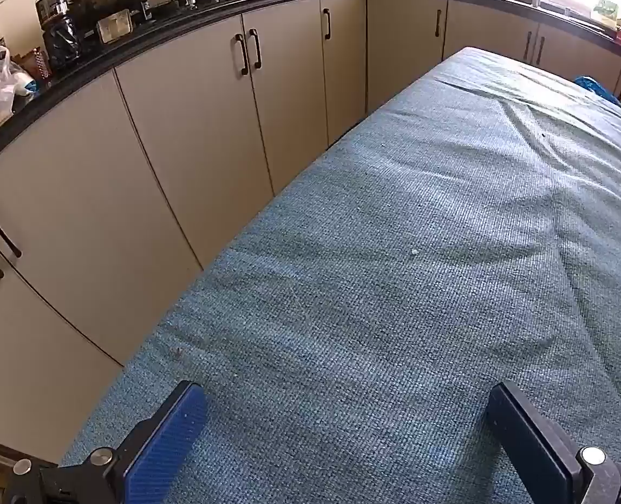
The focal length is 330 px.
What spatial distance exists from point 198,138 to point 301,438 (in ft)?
2.774

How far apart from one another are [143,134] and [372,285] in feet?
2.355

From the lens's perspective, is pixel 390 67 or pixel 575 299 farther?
pixel 390 67

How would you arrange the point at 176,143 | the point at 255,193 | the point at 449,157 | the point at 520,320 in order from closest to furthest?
the point at 520,320 → the point at 449,157 → the point at 176,143 → the point at 255,193

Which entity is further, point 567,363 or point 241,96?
point 241,96

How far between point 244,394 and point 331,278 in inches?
2.24

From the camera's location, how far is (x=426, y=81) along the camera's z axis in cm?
28.0

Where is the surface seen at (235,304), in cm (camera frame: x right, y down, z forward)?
(-3.0, 2.0, 13.1)

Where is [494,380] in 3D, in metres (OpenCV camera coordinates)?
(0.065, 0.045, 0.099)

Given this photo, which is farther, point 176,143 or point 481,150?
point 176,143

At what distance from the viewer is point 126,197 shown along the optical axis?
26.68 inches

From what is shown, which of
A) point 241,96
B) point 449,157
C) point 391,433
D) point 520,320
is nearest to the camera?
point 391,433

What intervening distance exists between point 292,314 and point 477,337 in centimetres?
7.2

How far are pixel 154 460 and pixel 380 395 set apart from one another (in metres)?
0.075

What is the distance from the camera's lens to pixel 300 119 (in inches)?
45.61

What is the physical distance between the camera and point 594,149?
0.673 ft

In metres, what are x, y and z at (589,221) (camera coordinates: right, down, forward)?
(0.165, -0.024, 0.148)

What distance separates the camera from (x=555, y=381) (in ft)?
0.310

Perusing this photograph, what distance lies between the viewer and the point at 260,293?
132 millimetres

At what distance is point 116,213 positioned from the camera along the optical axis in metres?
0.669

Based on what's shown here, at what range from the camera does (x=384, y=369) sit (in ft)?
0.353

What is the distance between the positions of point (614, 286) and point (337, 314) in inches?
5.72

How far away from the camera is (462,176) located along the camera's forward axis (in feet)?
0.577
